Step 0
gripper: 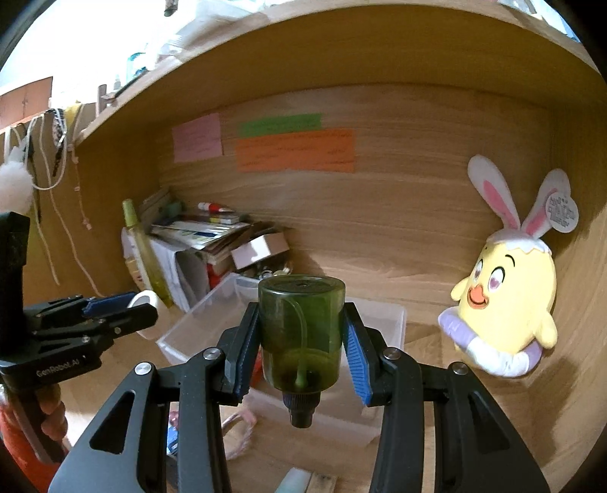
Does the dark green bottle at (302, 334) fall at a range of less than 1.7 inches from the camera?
No.

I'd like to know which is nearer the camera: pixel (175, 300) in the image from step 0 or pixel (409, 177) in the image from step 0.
The nearer one is pixel (409, 177) in the image from step 0.

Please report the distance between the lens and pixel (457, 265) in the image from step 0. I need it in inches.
Depth: 12.3 inches.

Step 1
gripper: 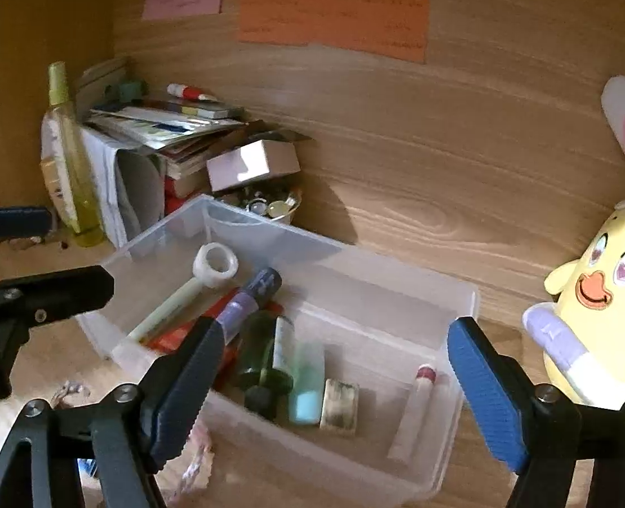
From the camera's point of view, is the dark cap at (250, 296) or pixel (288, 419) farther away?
Probably the dark cap at (250, 296).

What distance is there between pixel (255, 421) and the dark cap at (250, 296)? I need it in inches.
About 5.4 inches apart.

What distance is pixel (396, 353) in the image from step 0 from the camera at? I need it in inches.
That's 3.0 inches.

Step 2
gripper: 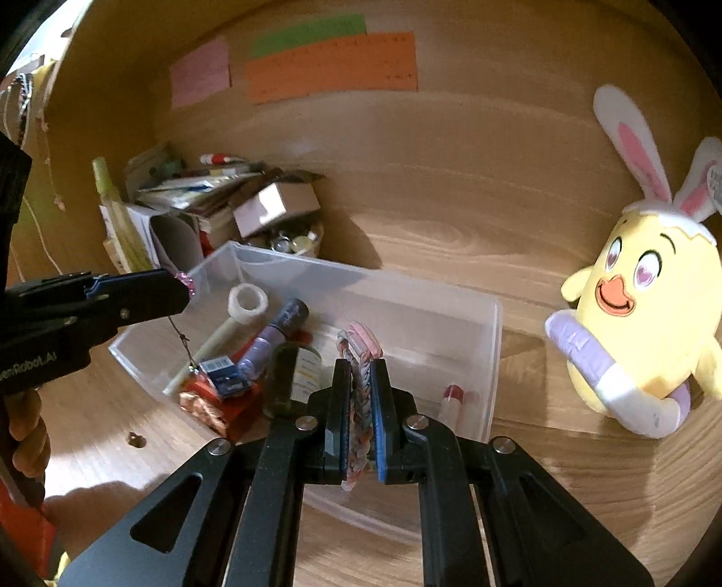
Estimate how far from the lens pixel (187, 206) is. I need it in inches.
About 9.0 inches from the camera.

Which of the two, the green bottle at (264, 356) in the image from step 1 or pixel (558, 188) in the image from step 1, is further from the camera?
Pixel (558, 188) in the image from step 1 lies farther out.

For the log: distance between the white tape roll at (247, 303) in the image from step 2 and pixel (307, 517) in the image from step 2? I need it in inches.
That's roughly 7.9 inches.

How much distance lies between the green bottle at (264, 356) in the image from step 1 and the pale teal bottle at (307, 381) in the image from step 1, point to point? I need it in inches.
It comes to 1.5 inches.

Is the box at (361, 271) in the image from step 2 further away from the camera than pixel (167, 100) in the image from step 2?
No.

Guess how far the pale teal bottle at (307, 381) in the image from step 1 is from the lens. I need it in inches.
I'd estimate 9.3 inches.

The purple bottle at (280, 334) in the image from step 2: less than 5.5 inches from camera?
No.

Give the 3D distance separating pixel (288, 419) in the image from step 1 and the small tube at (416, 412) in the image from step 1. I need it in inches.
Approximately 3.5 inches.

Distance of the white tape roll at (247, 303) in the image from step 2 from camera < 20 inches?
Yes.

